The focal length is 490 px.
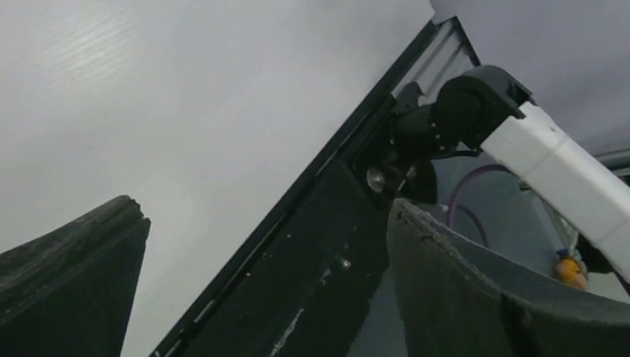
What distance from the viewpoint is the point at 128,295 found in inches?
5.23

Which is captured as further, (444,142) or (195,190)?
(444,142)

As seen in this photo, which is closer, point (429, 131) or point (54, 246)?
point (54, 246)

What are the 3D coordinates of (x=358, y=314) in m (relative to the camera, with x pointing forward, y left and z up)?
(0.492, -0.041, -0.133)

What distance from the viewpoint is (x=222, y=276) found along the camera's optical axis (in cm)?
38.9

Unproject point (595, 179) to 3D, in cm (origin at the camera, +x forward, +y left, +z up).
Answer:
(46.0, -25.3, 0.0)

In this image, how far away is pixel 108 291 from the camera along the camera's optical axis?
117 millimetres

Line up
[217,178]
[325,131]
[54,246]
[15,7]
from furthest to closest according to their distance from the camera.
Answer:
1. [325,131]
2. [217,178]
3. [15,7]
4. [54,246]

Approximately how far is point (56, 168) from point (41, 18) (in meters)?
0.106

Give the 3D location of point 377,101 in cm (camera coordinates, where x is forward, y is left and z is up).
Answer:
(59.3, -7.4, 9.3)

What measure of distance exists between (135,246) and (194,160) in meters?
0.258

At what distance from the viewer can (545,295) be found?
0.079 metres

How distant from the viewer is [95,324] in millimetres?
109

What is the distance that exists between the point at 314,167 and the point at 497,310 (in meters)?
0.419

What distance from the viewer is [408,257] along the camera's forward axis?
0.125 metres

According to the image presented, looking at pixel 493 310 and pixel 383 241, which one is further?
pixel 383 241

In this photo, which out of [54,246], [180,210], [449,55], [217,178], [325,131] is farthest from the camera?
[449,55]

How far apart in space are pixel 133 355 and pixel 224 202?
13.4 cm

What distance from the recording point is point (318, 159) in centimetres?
49.8

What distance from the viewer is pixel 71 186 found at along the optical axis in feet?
1.031

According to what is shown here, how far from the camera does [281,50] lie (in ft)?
1.604

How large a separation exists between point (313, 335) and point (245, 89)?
229 millimetres

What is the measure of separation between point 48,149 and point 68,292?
250 mm
